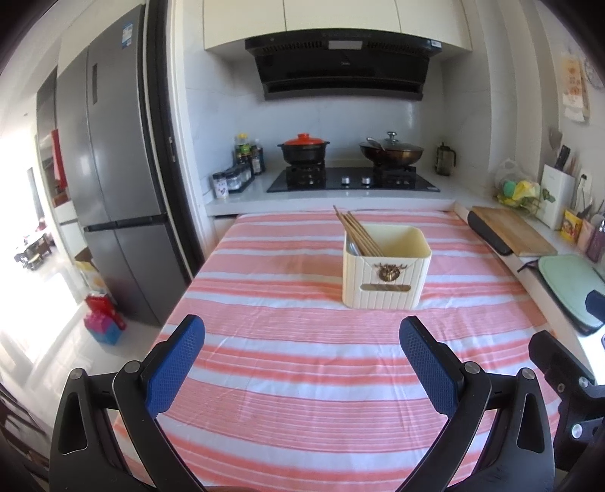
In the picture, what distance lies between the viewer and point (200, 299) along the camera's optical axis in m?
0.491

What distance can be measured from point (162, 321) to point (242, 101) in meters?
1.455

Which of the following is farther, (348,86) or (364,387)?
(348,86)

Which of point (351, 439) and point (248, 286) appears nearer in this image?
point (351, 439)

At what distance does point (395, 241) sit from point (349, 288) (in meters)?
0.153

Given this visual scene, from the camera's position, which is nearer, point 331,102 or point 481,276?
point 481,276

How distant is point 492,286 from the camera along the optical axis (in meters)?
0.426

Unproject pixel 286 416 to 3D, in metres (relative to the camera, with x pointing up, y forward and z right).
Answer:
(-0.232, 0.268, -0.019)

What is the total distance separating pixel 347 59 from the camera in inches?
33.05

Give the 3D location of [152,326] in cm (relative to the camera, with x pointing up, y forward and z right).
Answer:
(-53.0, 133.7, -103.3)

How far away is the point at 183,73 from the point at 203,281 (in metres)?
0.762

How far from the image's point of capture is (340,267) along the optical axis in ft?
1.842

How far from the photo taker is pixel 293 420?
26.2 cm

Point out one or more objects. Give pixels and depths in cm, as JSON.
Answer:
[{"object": "chopsticks", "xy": [357, 237], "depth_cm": 46.3}, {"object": "cream utensil holder", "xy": [386, 276], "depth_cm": 38.6}]

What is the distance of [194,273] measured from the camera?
0.994 meters

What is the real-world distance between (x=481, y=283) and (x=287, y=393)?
1.641 feet

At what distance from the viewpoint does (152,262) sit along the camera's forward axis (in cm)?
101.4

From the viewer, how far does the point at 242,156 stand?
1.173 metres
